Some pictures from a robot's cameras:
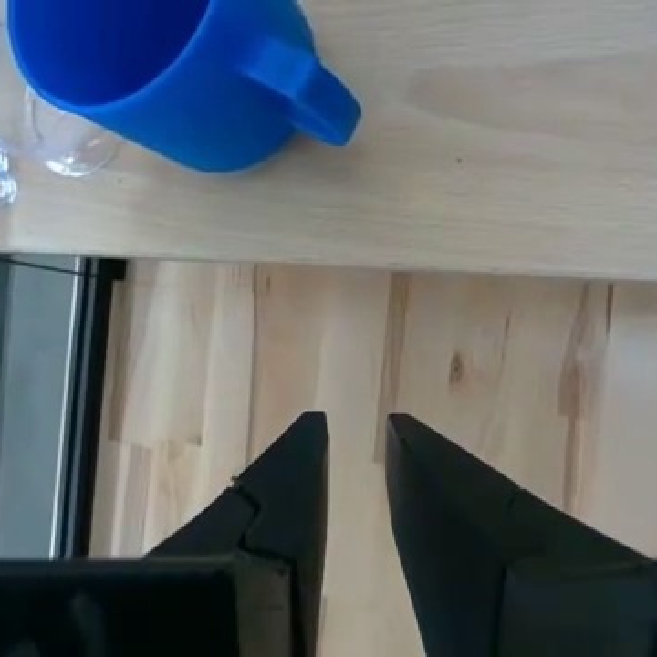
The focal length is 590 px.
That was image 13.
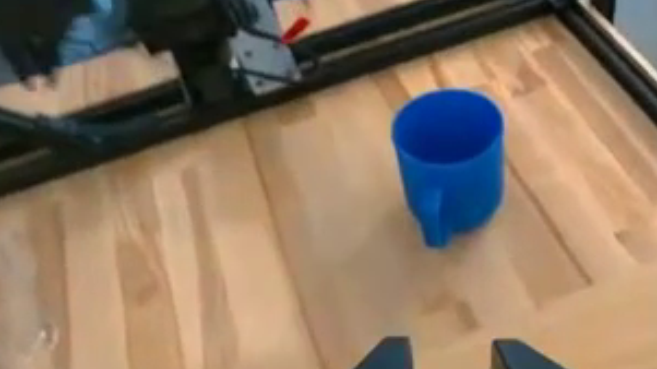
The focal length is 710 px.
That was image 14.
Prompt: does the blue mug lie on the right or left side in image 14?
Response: Right.

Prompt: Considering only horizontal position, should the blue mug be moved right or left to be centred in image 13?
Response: Right.

